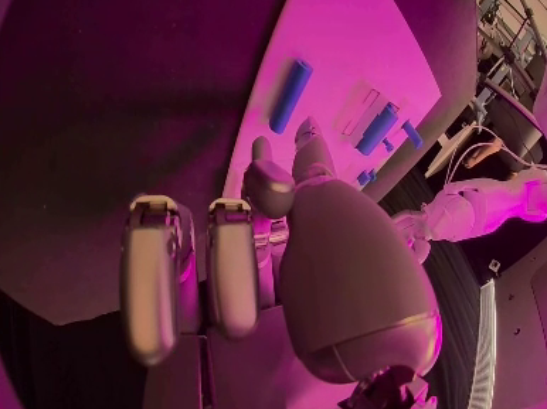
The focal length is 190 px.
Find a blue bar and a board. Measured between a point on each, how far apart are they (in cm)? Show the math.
Blue bar: at (291, 94), depth ~ 12.8 cm
Board: at (353, 23), depth ~ 12.4 cm
Difference across the image ~ 6.9 cm
Depth difference = 12.8 - 12.4 = 0.4 cm
Total distance = sqrt(difference across the image**2 + depth difference**2) = sqrt(6.9**2 + 0.4**2) = 6.9 cm
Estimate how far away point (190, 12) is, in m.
0.073
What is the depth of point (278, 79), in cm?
13.1
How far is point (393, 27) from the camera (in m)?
0.144
